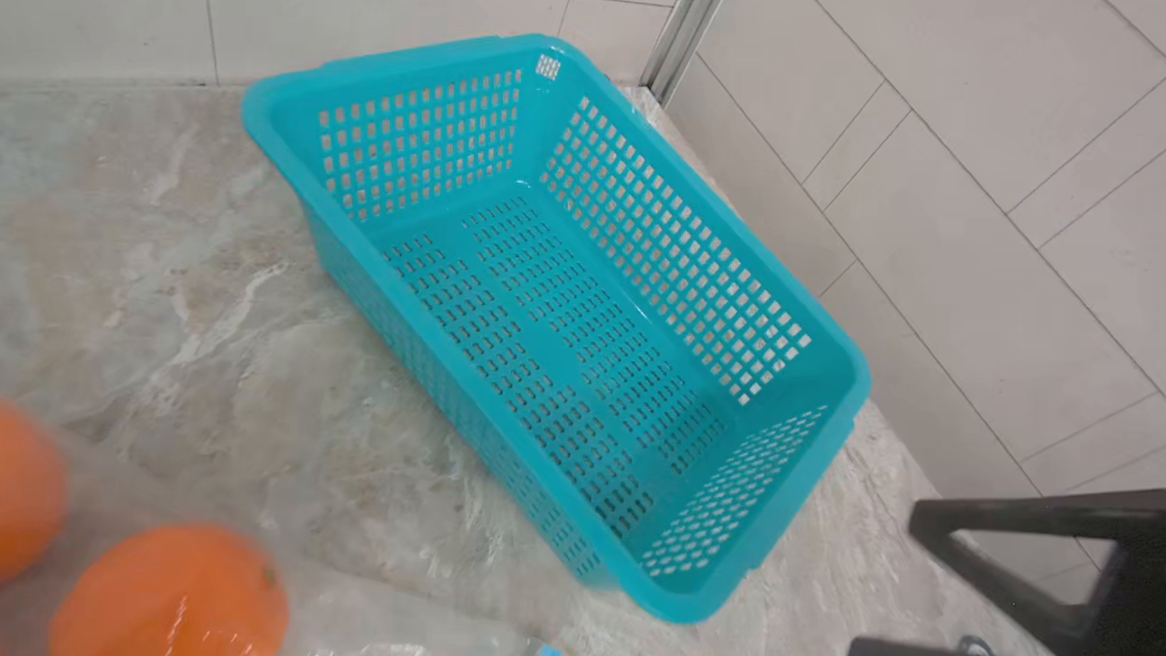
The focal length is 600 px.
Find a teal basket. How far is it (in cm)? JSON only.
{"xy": [651, 382], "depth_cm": 47.1}
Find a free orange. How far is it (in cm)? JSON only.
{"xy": [172, 621], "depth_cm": 23.0}
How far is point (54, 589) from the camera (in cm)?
23.8
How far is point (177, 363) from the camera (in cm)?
33.2
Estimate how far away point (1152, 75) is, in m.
0.429
